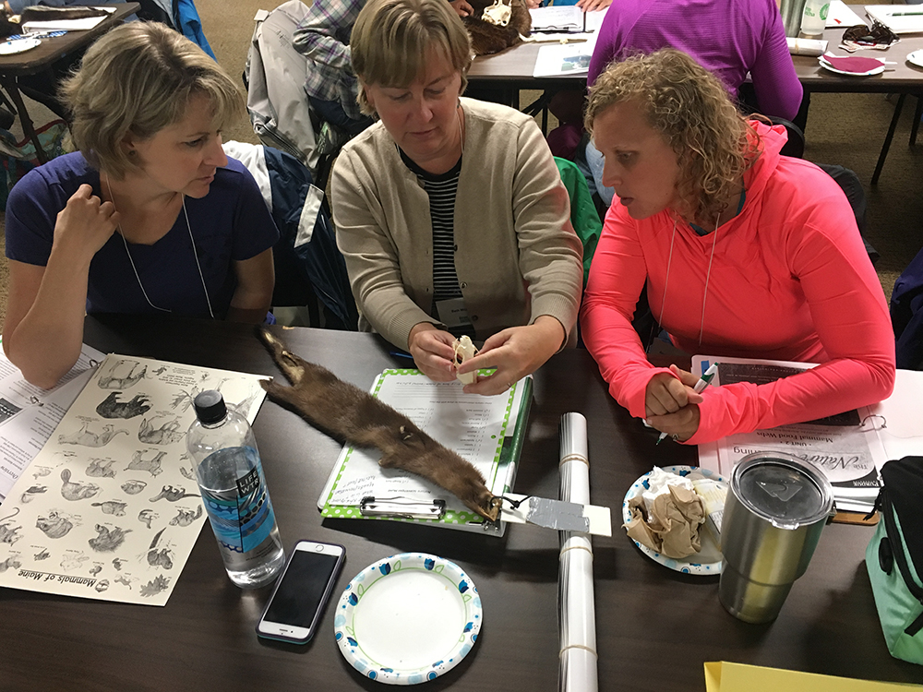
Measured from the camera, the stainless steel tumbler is 91 cm away.
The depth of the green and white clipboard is 125 cm.
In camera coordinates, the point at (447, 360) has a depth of 131 cm.
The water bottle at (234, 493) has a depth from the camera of 101 cm.
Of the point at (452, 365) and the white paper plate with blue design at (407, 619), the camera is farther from the point at (452, 365).
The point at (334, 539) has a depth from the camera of 112 cm.
